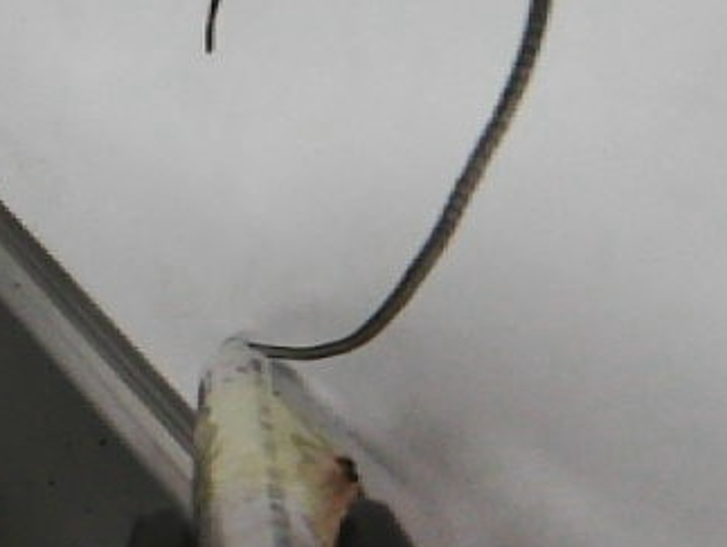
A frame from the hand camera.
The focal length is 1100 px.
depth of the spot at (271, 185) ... 20 centimetres
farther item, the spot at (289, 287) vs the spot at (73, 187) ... The spot at (73, 187)
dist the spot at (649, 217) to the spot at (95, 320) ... 13 centimetres
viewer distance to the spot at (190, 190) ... 22 centimetres
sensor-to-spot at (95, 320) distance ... 24 centimetres
